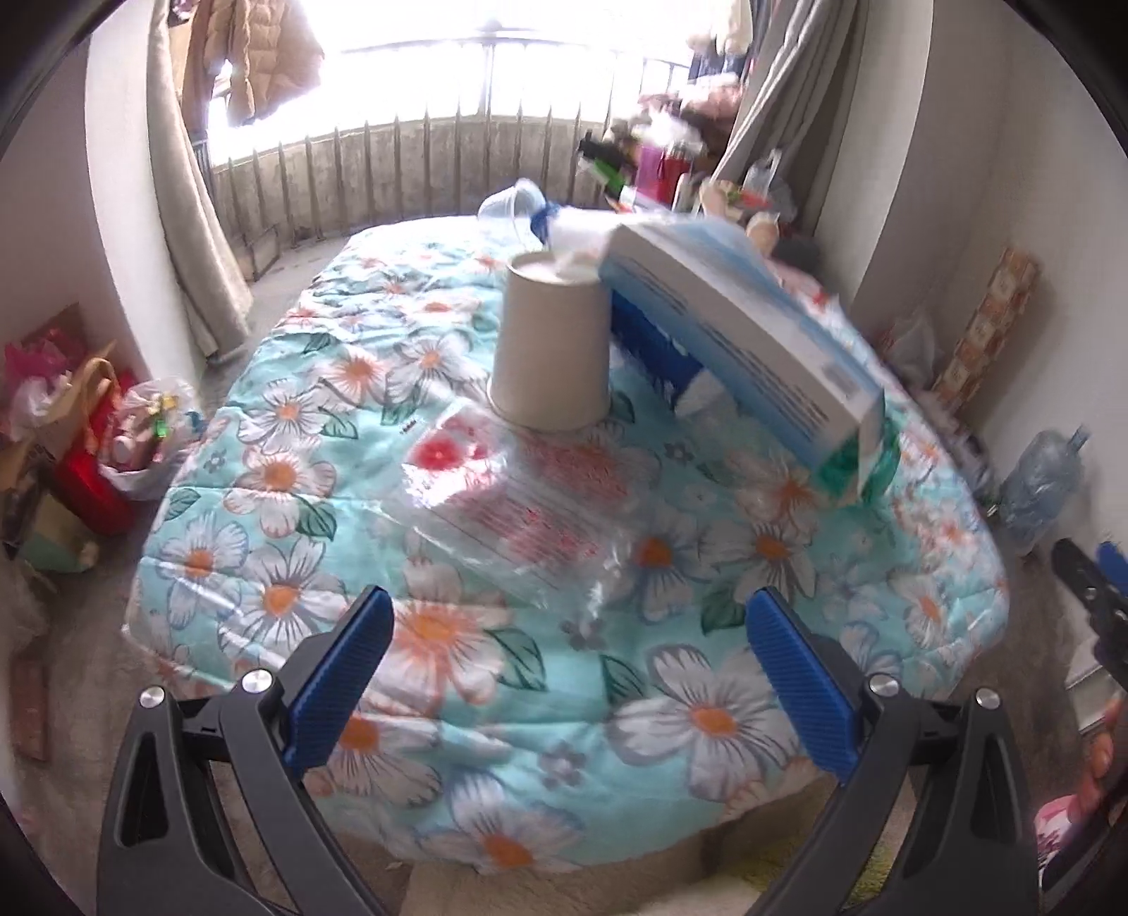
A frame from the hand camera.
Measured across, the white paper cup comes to 5.7 cm.
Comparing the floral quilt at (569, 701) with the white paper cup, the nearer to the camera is the floral quilt.
